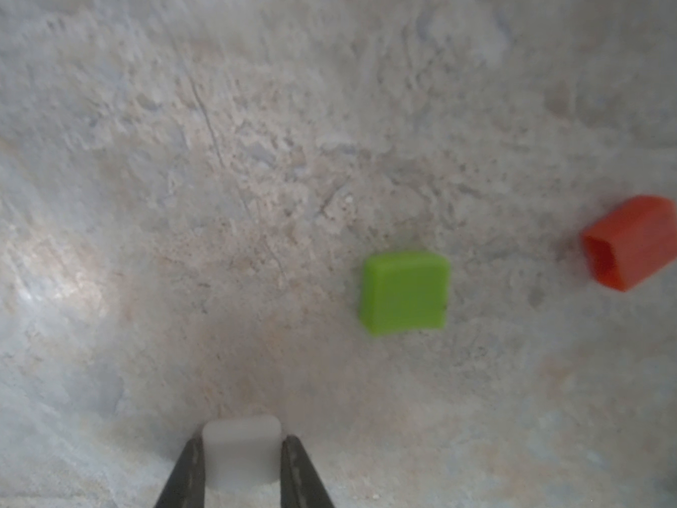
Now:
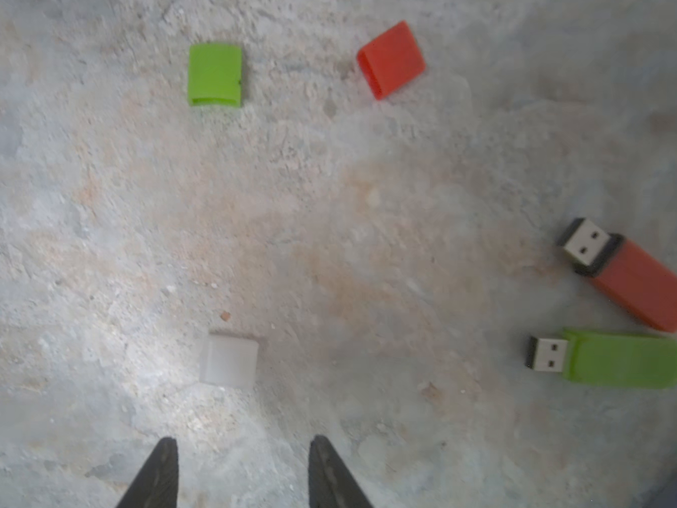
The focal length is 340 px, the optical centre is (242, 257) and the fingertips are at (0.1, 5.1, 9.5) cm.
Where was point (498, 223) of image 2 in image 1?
out of view
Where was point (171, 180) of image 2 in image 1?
[329, 404]
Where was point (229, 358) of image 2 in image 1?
out of view
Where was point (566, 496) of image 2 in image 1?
out of view
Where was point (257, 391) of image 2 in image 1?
out of view
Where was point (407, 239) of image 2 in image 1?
[597, 416]
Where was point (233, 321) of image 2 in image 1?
out of view
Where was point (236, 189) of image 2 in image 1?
[410, 400]
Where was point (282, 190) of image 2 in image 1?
[464, 393]
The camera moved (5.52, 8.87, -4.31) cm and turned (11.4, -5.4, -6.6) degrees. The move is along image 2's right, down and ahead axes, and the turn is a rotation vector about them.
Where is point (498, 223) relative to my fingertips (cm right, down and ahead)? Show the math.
In image 1: out of view, so can't triangulate
Estimated depth ≈ 12.9 cm
Right of the camera = (x - centre x) × depth / focal length = (498 - 242) × 12.9 / 340 = 9.7 cm
Down from the camera = (y - centre y) × depth / focal length = (223 - 257) × 12.9 / 340 = -1.3 cm
Offset = (right, down, depth) - fingertips = (9.7, -1.3, 12.9) - (0.1, 5.1, 9.5) = (9.6, -6.4, 3.4) cm
If I closed now, would that point be between the fingertips? no
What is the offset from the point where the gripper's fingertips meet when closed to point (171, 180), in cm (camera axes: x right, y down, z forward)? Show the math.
In image 1: (329, 404)
Lens distortion: small
Without the rotation = (329, 404) rotated by (-11.4, 5.4, 6.6) degrees = (353, 512)
Disparity in y = 512 - 180 = 332 px
Pixels from centre = 512 - 257 = 255 px
Depth = (focal length × move down - pixels from centre × move ahead) / disparity = (340 × 8.87 - 255 × (-4.31)) / 332 = (3015.8 - (-1099.05)) / 332 = 4114.85 / 332 = 12.4 cm
Right of the camera ≈ -2.6 cm
Down from the camera ≈ -2.6 cm
Offset = (right, down, depth) - fingertips = (-2.6, -2.6, 12.4) - (0.1, 5.1, 9.5) = (-2.7, -7.7, 2.9) cm
If I closed now, would that point be between the fingertips? no
